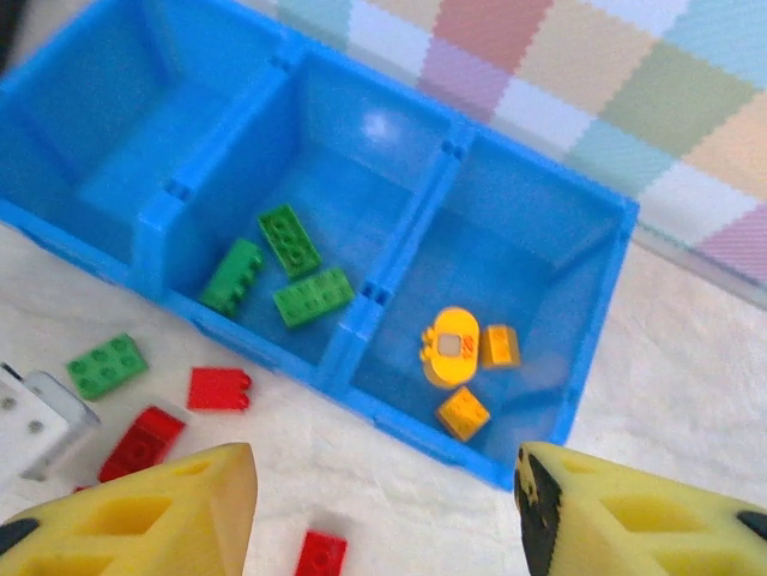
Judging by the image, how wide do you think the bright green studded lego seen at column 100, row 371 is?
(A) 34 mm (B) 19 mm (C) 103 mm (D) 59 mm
(A)
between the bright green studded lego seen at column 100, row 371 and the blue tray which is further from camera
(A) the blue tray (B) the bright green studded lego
(A)
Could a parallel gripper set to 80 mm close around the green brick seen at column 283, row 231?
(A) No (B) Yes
(B)
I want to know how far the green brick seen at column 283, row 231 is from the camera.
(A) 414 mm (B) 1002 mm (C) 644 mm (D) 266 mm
(A)
